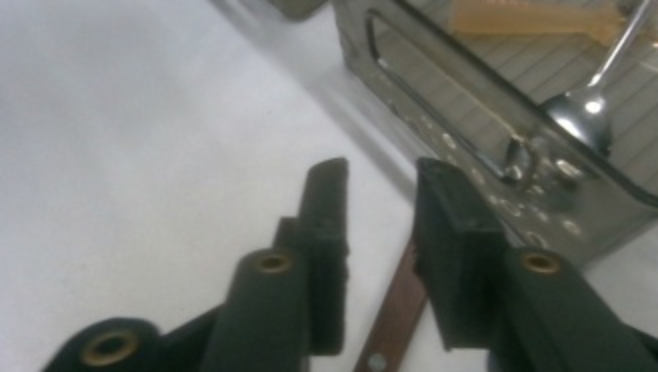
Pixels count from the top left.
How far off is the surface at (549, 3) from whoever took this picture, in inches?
I'd say 8 inches.

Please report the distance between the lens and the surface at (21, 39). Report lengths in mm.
It's about 275 millimeters away.

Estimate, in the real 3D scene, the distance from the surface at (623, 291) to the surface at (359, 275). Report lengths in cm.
The distance is about 10 centimeters.

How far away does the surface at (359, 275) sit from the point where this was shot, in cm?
18 centimeters or so.

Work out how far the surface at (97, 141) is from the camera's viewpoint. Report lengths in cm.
The camera is 23 centimeters from the surface at (97, 141).

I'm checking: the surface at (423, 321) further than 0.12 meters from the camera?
yes

